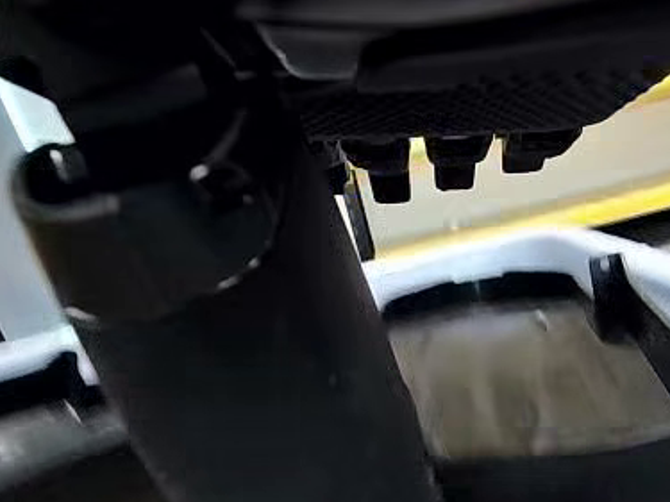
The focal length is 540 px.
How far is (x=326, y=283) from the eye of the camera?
63 millimetres

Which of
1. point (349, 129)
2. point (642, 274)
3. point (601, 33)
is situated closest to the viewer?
point (601, 33)

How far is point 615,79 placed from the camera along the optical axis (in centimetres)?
6.1

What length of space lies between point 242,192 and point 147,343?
0.063ft

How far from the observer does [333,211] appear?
66 mm

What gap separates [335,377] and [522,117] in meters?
0.042

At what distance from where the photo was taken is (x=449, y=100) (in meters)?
0.067

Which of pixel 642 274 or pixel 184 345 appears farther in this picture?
pixel 642 274

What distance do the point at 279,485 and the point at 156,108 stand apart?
0.143 ft

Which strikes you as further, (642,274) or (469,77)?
(642,274)

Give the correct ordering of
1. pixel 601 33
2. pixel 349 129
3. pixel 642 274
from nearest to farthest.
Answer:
1. pixel 601 33
2. pixel 349 129
3. pixel 642 274

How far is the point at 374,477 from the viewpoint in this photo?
67mm

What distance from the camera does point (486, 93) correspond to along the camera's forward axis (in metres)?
0.065

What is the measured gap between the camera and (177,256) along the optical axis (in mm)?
56

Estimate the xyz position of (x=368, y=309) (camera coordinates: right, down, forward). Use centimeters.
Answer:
(0.4, 0.8, 7.0)

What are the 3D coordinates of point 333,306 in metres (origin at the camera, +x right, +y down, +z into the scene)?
(0.000, 0.006, 0.064)

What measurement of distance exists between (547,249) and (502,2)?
1.118ft

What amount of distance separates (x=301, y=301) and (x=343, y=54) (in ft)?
0.085

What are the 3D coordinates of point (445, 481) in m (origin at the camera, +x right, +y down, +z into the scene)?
(0.026, 0.055, 0.122)

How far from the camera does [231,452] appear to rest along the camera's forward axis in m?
0.063

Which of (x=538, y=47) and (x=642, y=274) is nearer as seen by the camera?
(x=538, y=47)

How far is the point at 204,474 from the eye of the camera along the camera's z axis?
0.065 m
